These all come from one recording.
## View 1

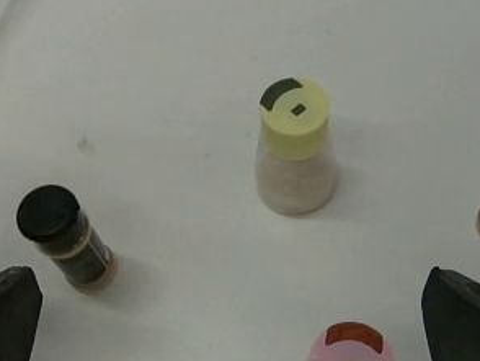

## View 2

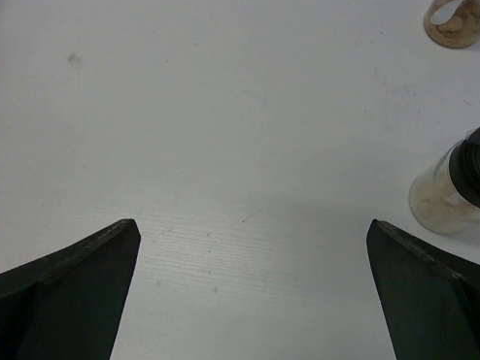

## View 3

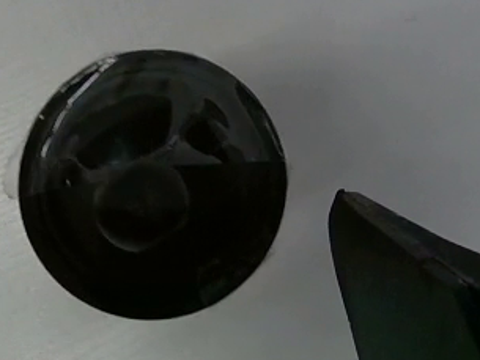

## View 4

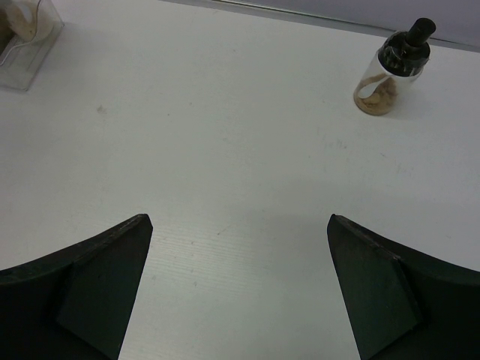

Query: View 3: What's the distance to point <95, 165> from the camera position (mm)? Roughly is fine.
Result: 131
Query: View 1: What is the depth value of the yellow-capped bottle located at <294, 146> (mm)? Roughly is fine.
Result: 426
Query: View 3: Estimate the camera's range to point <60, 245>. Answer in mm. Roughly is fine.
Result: 139
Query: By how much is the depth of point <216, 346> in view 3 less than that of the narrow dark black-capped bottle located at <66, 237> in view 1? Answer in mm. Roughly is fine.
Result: 153
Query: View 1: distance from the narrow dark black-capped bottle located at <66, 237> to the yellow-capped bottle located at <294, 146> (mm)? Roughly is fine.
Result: 159
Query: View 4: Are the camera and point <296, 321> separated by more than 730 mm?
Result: no
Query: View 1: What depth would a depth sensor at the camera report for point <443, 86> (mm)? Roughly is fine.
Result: 552
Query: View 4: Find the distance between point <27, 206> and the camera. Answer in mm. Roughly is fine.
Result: 400
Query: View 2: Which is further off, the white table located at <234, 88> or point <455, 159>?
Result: white table located at <234, 88>
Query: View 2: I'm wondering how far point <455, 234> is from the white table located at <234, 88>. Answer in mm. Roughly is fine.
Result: 262
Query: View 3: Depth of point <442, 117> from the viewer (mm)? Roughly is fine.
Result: 258
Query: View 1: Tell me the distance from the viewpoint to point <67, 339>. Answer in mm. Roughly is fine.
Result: 471
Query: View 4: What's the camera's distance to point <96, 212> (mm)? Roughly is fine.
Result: 397
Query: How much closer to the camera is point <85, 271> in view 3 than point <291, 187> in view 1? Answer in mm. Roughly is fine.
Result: 333
